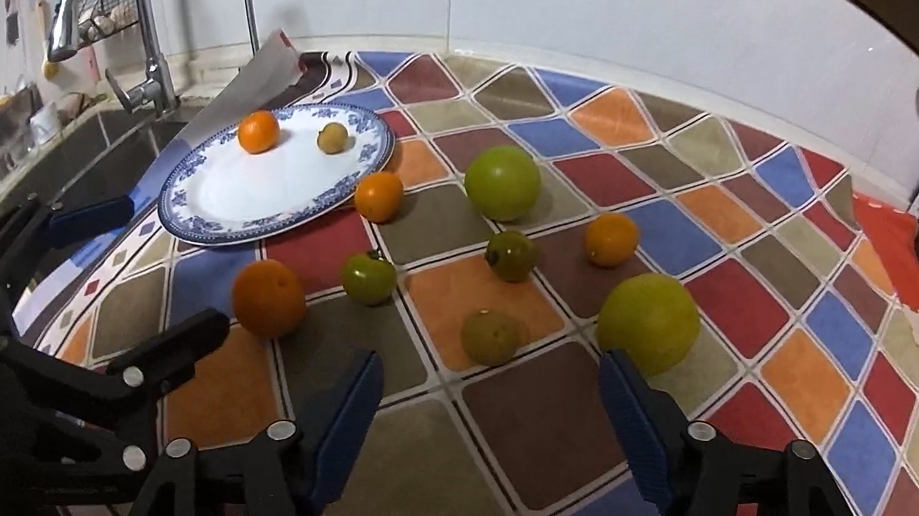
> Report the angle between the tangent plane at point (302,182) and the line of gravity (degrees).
86
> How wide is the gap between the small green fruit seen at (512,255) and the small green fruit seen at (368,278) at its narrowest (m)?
0.05
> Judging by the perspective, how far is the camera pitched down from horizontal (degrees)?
46
